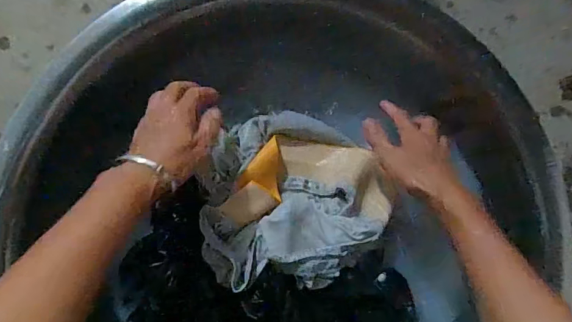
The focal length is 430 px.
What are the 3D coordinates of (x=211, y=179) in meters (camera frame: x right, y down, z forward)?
(-0.084, 0.021, 0.488)

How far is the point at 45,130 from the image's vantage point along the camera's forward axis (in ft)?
1.32

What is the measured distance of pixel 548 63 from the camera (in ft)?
2.12

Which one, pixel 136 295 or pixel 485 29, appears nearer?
pixel 136 295

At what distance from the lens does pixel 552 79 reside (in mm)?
643

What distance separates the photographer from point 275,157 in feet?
1.66

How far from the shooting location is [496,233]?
14.23 inches

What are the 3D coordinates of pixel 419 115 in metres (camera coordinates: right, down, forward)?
(0.157, -0.053, 0.505)

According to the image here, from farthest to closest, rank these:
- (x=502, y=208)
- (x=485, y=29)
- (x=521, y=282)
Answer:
1. (x=485, y=29)
2. (x=502, y=208)
3. (x=521, y=282)

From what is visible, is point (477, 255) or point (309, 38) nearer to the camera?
point (477, 255)

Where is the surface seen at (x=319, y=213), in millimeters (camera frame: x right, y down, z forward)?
(39, 61, 499)

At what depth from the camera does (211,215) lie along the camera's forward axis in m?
0.48

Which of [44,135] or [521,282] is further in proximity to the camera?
[44,135]

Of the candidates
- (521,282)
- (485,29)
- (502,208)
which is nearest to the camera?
(521,282)

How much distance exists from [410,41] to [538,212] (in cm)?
22.5

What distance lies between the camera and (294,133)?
1.736 ft

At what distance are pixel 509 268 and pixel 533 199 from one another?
0.442ft

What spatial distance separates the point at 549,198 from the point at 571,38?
1.127 feet

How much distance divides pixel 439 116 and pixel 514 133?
0.08m

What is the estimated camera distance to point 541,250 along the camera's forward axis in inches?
16.99

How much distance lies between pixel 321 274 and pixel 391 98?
22.3cm

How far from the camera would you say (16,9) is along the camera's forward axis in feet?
1.96

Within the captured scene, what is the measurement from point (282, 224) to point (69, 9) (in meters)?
0.44
